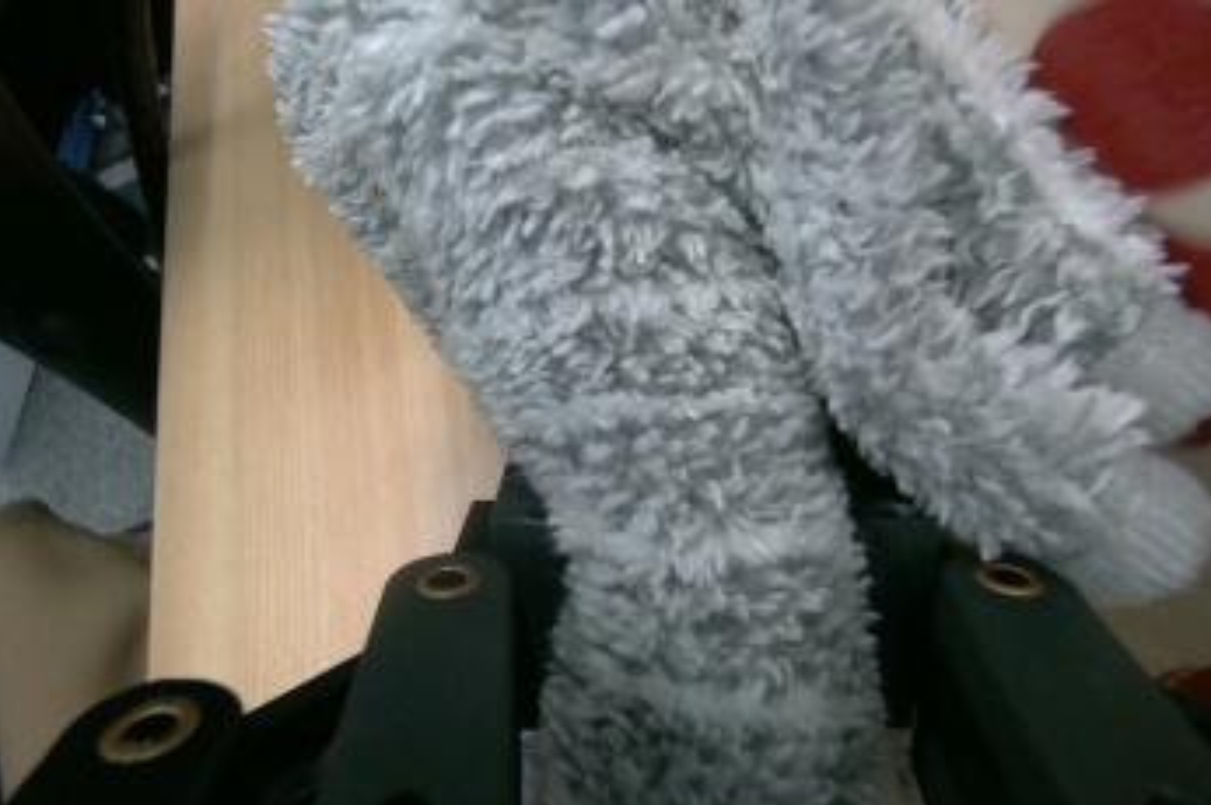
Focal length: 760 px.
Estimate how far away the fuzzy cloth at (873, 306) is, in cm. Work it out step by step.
Physical size ≈ 6.9 cm
Opposite edges: (509, 448), (1135, 204)
Size in the image = √((1135 − 509)² + (448 − 204)²) = 672 px
Depth = focal length × physical size ÷ size in the image = 760 × 6.9 ÷ 672 = 7.8 cm
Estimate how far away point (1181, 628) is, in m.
0.109
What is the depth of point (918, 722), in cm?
7.8
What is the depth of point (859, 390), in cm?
7.5
